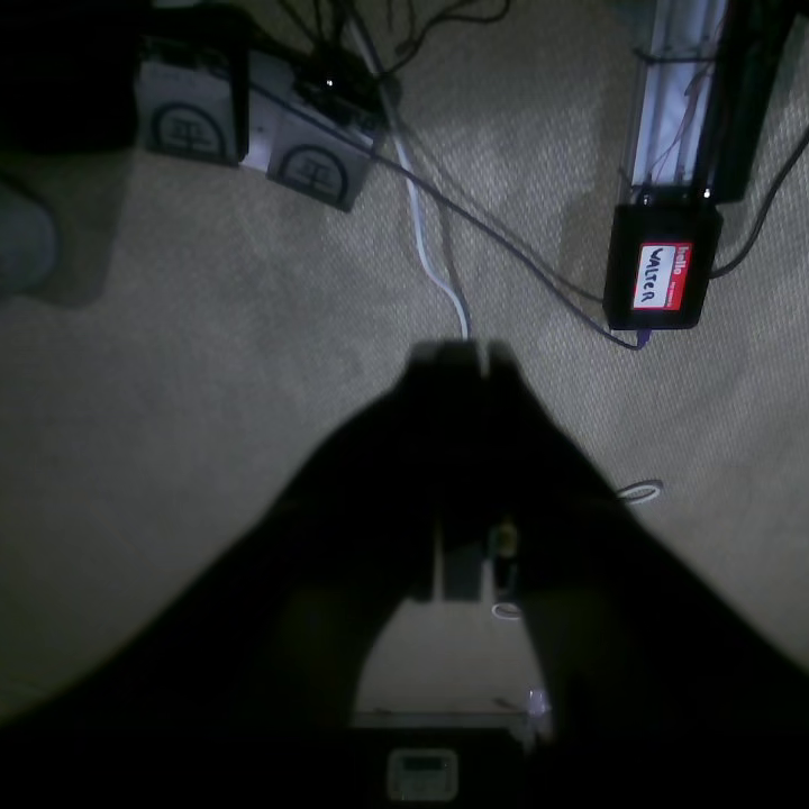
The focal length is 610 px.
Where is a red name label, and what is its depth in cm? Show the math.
Pixel: (662, 273)
Opposite edges: (656, 311), (666, 244)
Size in pixels = √((666 - 656)² + (311 - 244)²) = 68 px
Physical size ≈ 6.8 cm
Distance = focal length × physical size / size in pixels = 610 × 6.8 / 68 = 61.0 cm
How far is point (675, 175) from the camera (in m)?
0.56
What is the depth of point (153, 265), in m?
0.71
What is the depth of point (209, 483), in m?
0.93
